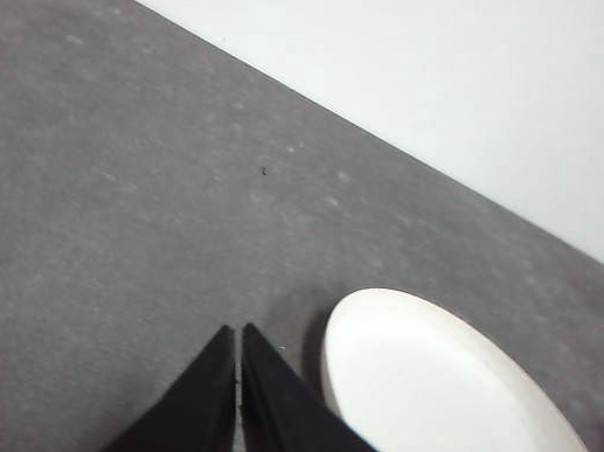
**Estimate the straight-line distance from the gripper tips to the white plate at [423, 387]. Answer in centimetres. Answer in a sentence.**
The separation between the fingertips and the white plate measures 27.1 cm.

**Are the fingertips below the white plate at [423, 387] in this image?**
No.

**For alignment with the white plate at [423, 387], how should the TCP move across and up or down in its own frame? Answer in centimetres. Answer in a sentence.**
The alignment correction needed for the white plate at [423, 387] in gripper coordinates is 12.0 cm right and 15.9 cm down.

